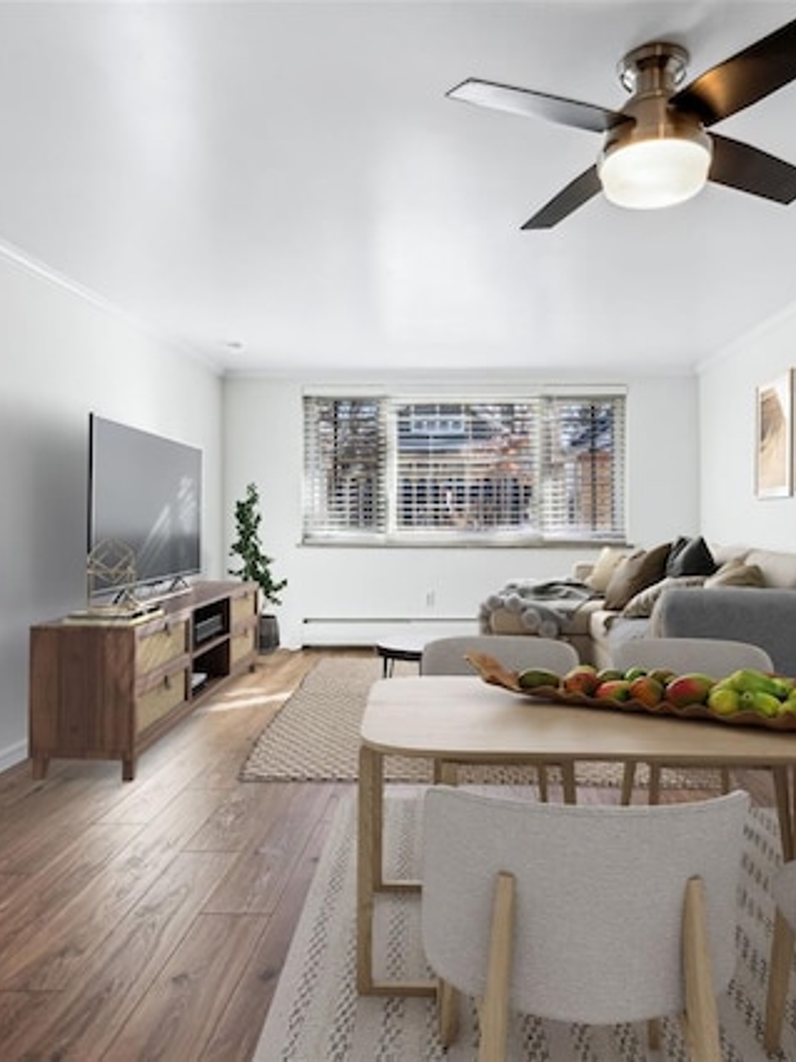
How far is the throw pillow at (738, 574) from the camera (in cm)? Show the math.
Endpoints: (704, 582), (765, 582)
True size ≈ 31.0 cm
Size in pixels = 765 - 704 = 61 px
Focal length ≈ 780 px
Distance = focal length × true size / size in pixels = 780 × 31.0 / 61 = 396.4 cm
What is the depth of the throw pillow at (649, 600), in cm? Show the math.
Endpoints: (623, 616), (671, 579)
True size ≈ 34.2 cm
Size in pixels = √((671 - 623)² + (616 - 579)²) = 61 px
Distance = focal length × true size / size in pixels = 780 × 34.2 / 61 = 437.3 cm
